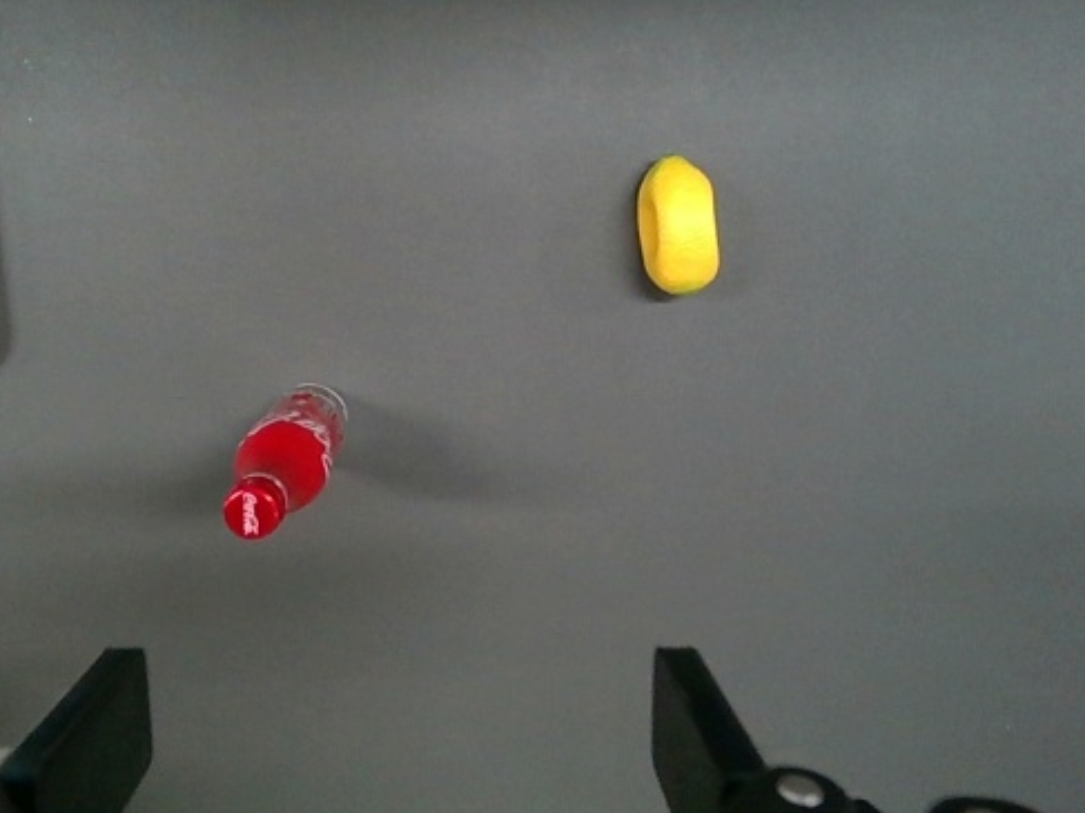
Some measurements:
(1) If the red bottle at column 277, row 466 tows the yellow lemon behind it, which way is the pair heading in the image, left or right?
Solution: Left.
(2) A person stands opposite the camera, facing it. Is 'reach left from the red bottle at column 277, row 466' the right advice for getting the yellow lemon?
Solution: Yes.
